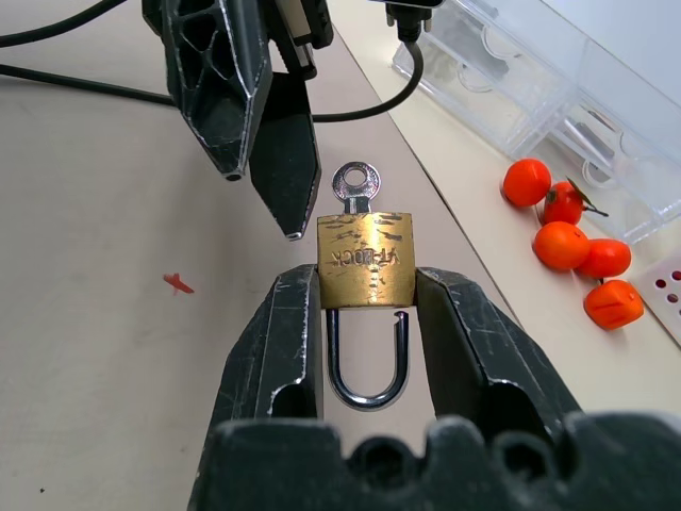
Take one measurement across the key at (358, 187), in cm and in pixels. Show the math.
True size ~ 1.3 cm
Opposite edges: (333, 187), (379, 187)
Apparent size = 379 - 333 = 46 px
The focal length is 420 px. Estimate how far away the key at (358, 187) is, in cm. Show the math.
Distance = focal length * true size / apparent size = 420 * 1.3 / 46 = 11.9 cm
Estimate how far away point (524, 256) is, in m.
0.357
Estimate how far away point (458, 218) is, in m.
0.348
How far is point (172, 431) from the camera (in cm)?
17.0
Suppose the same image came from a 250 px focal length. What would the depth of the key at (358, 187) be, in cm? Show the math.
Distance = focal length * true size / apparent size = 250 * 1.3 / 46 = 7.1 cm
